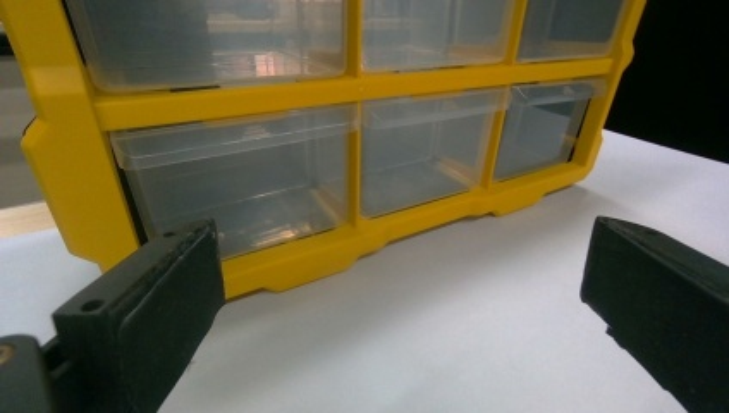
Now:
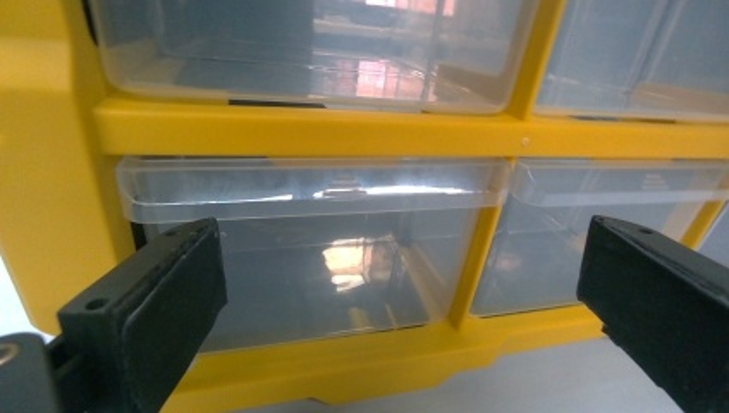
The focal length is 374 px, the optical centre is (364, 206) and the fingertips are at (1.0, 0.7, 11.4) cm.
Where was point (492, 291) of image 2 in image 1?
[372, 197]
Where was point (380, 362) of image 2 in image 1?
[306, 254]
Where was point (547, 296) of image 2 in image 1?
[413, 197]
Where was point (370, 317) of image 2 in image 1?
[294, 228]
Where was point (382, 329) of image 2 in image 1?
[304, 235]
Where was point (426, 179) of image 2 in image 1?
[307, 121]
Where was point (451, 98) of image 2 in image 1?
[316, 71]
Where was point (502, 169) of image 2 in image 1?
[353, 109]
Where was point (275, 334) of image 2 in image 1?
[231, 250]
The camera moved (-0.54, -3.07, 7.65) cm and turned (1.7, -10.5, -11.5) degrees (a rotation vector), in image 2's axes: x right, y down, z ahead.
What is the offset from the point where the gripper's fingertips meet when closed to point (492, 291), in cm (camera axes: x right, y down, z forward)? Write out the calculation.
Match in image 1: (372, 197)
Lens distortion: small
Corrected for the turn = (372, 197) rotated by (-1.7, 10.5, 11.5) degrees = (442, 217)
Parallax in y = 217 − 291 = -74 px
Pixels from centre = 217 − 206 = 11 px
Depth = (focal length × move down − pixels from centre × move ahead) / parallax = (374 × (-3.07) − 11 × 7.65) / (-74) = (-1148.18 − 84.15) / (-74) = -1232.33 / (-74) = 16.7 cm
Right of the camera = (x − centre x) × depth / focal length = (492 − 364) × 16.7 / 374 = 5.7 cm
Down from the camera = (y − centre y) × depth / focal length = (291 − 206) × 16.7 / 374 = 3.8 cm
From the fingertips = (right, down, depth) − fingertips = (5.7, 3.8, 16.7) − (1.0, 0.7, 11.4) = (4.7, 3.1, 5.3) cm
Would closing now pinch that exact spot? no
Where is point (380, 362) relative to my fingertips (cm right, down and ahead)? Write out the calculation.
Match in image 1: (306, 254)
Lens distortion: small
Corrected for the turn = (306, 254) rotated by (-1.7, 10.5, 11.5) degrees = (365, 259)
Parallax in y = 259 − 362 = -103 px
Pixels from centre = 259 − 206 = 53 px
Depth = (focal length × move down − pixels from centre × move ahead) / parallax = (374 × (-3.07) − 53 × 7.65) / (-103) = (-1148.18 − 405.45) / (-103) = -1553.63 / (-103) = 15.1 cm
Right of the camera = (x − centre x) × depth / focal length = (380 − 364) × 15.1 / 374 = 0.6 cm
Down from the camera = (y − centre y) × depth / focal length = (362 − 206) × 15.1 / 374 = 6.3 cm
From the fingertips = (right, down, depth) − fingertips = (0.6, 6.3, 15.1) − (1.0, 0.7, 11.4) = (-0.4, 5.6, 3.7) cm
Would closing now pinch that exact spot? no
